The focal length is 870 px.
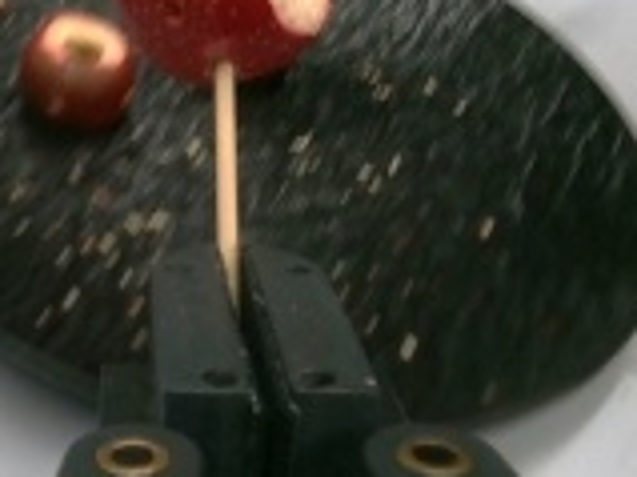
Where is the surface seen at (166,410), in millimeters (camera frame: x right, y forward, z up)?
(-13, 75, -15)

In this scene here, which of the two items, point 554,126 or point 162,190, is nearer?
point 162,190

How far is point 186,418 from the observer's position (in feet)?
0.245

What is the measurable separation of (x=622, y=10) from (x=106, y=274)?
25.0 centimetres

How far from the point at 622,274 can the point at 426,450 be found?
0.160 m

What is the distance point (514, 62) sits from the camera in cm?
27.6

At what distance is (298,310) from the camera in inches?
3.54

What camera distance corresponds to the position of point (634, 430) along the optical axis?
0.213 meters

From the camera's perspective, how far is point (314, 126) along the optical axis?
0.246 meters

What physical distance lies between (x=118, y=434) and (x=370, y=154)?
0.180 meters

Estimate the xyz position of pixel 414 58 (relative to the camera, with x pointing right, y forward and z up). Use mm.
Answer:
(27, 276, 54)

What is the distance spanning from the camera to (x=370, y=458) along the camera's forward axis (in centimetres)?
6.7

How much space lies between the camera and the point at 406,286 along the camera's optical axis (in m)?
0.209

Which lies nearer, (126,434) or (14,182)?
(126,434)

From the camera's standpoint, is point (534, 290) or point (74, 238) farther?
point (534, 290)

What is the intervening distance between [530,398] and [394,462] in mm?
121

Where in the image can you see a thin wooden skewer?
(222, 170)

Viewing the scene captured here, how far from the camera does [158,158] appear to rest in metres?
0.220
